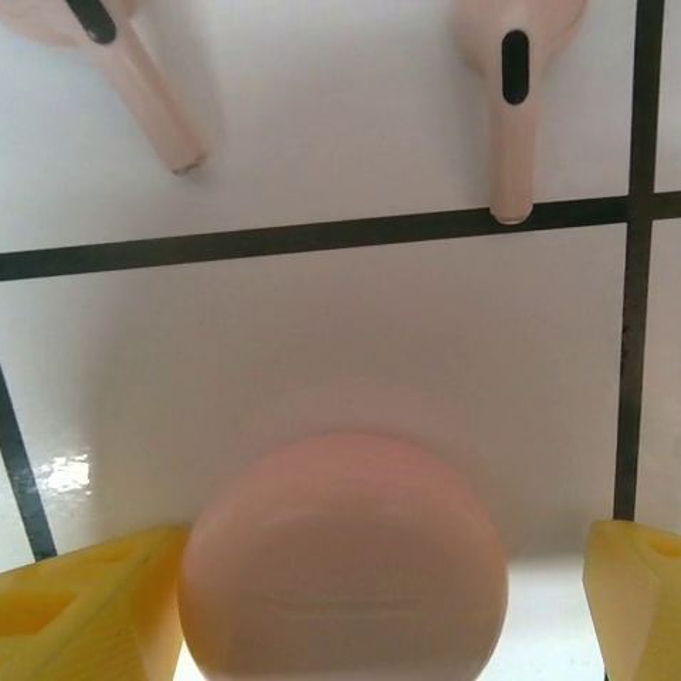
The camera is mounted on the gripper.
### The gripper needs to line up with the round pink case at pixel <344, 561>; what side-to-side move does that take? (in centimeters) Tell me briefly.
Something like 0.6 centimetres left.

